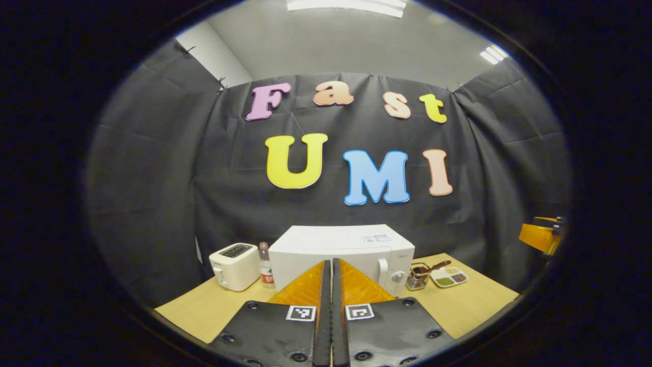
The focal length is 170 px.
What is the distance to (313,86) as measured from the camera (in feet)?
3.060

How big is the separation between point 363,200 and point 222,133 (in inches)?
38.76

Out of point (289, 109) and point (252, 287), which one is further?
point (289, 109)

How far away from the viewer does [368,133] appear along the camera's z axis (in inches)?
34.28

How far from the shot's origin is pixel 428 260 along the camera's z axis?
0.691 meters

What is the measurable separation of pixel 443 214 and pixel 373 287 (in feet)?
3.150

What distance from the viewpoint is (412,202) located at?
803 millimetres

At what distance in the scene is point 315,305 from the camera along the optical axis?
0.238 feet

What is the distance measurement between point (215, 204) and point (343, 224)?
2.423 feet

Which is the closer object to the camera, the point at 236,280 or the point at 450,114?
the point at 236,280

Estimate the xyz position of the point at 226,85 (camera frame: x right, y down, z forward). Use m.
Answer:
(-0.945, -1.075, 1.036)

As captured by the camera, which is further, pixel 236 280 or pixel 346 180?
pixel 346 180

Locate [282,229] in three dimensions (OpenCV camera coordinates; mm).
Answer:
(-225, 257, 798)

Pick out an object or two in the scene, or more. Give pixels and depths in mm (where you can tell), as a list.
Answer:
- small bottle (264, 266): 535 mm
- wire holder (418, 276)
- white toaster (234, 265): 464 mm
- white microwave oven (340, 250): 429 mm

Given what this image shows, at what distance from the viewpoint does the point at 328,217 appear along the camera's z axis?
0.810 metres

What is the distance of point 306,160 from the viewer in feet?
2.791

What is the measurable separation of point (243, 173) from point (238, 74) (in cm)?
203.1

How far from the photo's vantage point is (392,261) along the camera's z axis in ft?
1.342
